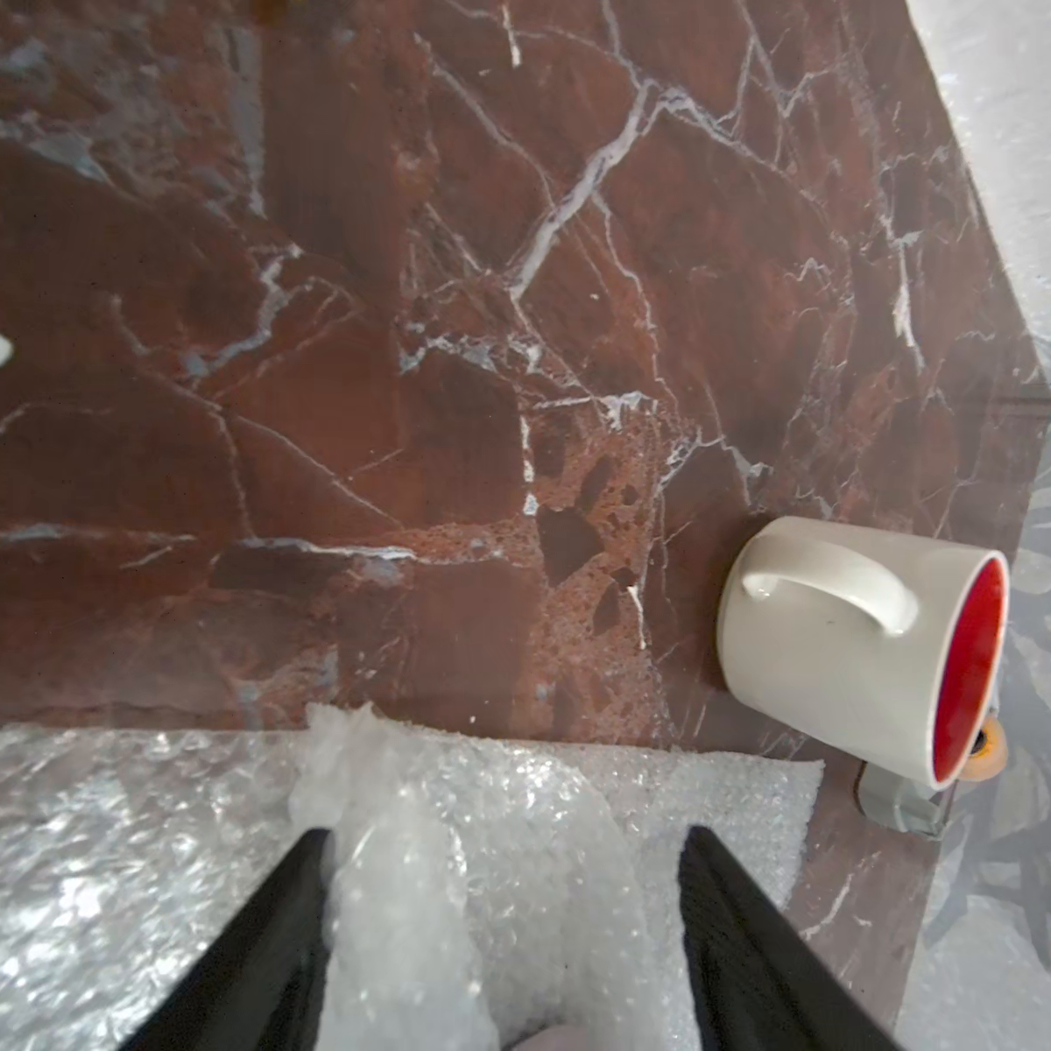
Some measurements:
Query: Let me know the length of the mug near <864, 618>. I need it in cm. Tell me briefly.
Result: About 11.2 centimetres, I think.
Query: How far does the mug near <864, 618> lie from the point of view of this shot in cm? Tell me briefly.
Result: Looks like 20.2 centimetres.
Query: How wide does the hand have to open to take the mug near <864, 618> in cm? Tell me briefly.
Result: That'd be about 7.8 centimetres.
